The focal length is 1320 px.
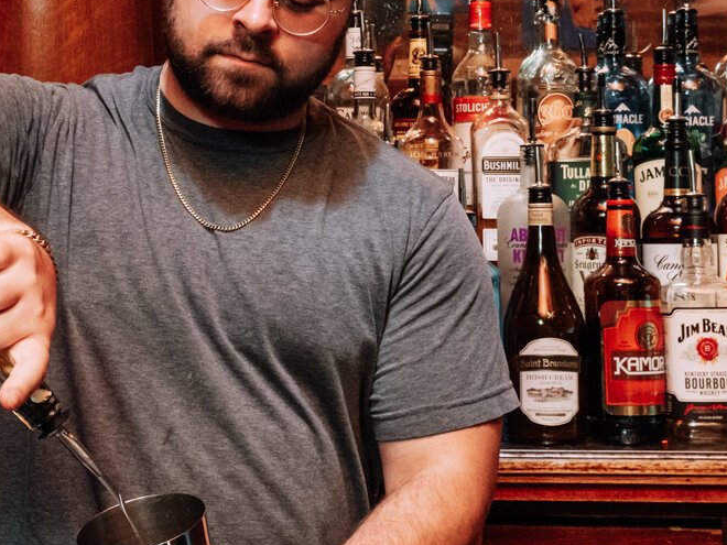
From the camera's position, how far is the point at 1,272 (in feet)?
2.97

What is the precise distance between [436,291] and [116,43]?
787 millimetres

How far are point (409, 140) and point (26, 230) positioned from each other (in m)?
1.06

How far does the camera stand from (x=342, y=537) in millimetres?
1461

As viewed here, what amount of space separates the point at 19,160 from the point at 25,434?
1.01ft

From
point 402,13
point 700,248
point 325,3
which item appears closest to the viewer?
point 325,3

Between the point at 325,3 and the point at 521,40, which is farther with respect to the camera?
the point at 521,40

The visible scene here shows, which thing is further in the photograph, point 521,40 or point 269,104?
point 521,40

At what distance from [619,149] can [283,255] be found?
29.4 inches

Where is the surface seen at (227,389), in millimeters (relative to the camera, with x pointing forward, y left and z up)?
(1427, 148, -127)

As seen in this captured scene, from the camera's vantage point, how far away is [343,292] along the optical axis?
1.46 m

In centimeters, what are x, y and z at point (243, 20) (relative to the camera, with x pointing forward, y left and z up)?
(137, 12, 26)

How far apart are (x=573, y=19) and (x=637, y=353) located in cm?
295

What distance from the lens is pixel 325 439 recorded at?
1.46 metres

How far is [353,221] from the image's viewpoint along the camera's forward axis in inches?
59.0

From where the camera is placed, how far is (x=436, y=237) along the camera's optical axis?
1517 mm

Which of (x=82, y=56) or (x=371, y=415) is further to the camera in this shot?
(x=82, y=56)

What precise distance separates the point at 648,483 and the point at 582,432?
0.53 feet

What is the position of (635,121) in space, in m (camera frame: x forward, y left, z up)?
(2.07, -0.42, 0.23)

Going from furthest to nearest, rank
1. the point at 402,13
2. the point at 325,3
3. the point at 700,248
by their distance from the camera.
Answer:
the point at 402,13 → the point at 700,248 → the point at 325,3

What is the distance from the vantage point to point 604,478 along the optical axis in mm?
1655

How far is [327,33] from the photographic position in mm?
1429

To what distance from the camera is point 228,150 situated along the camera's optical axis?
152 centimetres
